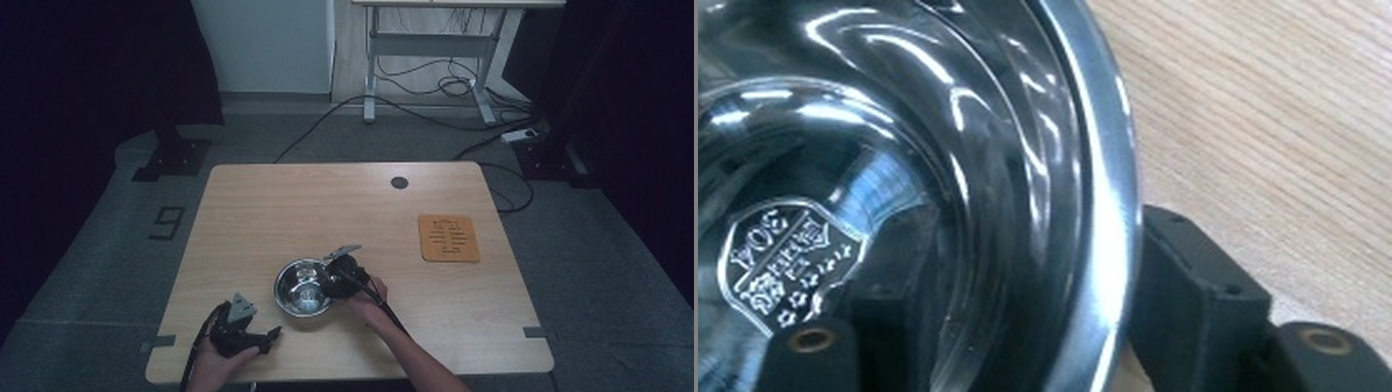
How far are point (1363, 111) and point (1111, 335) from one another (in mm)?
96

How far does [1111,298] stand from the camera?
6.3 centimetres

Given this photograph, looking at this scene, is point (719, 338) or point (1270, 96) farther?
point (1270, 96)

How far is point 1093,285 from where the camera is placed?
63 mm

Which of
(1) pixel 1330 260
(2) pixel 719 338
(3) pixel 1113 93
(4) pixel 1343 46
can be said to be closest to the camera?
(3) pixel 1113 93

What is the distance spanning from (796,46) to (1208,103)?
0.090 m

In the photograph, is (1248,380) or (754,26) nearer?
(1248,380)

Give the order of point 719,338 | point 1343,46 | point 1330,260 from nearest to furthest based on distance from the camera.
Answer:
point 719,338 → point 1330,260 → point 1343,46

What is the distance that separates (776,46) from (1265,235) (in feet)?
0.344

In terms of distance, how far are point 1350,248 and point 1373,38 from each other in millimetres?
54

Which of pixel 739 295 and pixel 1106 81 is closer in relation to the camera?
pixel 1106 81

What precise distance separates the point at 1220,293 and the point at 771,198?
82mm

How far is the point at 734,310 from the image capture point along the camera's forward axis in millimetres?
93

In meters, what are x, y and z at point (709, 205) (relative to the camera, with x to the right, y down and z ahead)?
(-0.066, 0.002, 0.099)

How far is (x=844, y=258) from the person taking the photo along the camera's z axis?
9.6 cm

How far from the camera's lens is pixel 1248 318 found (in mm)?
72

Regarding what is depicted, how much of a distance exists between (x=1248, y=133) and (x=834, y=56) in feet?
0.297

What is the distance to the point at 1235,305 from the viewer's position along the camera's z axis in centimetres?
7.1

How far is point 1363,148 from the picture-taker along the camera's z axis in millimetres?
127

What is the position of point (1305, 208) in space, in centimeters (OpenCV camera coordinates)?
(5.5, 0.3, 12.1)

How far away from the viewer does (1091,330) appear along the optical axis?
64 mm

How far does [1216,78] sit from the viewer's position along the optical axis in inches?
5.26

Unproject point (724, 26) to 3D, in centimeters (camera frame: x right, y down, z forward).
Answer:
(-5.9, -3.1, 9.4)
